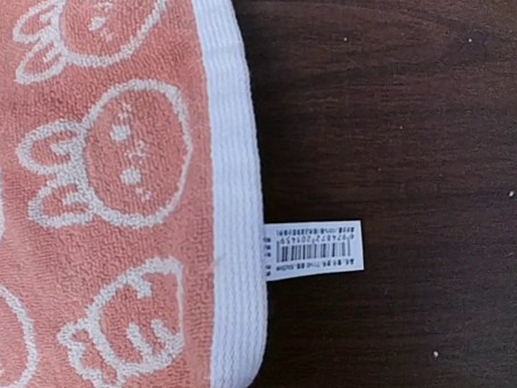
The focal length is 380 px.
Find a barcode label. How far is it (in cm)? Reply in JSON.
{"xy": [298, 250], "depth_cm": 11.3}
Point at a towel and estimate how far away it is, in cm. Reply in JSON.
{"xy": [55, 205], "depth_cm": 12.5}
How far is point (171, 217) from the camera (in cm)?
11.7
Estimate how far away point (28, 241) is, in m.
0.126
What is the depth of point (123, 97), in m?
0.124
